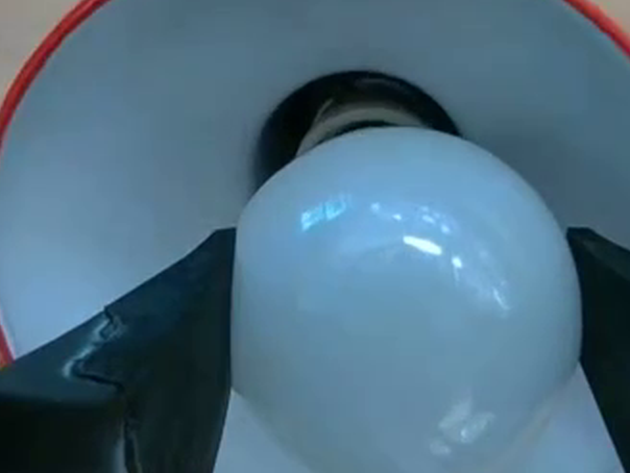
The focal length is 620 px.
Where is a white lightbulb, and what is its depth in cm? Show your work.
Position in the image: (408, 298)
Opposite edges: (233, 310), (579, 310)
Apparent size = 579 − 233 = 346 px
Physical size ≈ 5.1 cm
Depth = focal length × physical size ÷ apparent size = 620 × 5.1 ÷ 346 = 9.1 cm
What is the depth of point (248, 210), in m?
0.095
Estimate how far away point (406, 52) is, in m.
0.097
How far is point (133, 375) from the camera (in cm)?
6.1
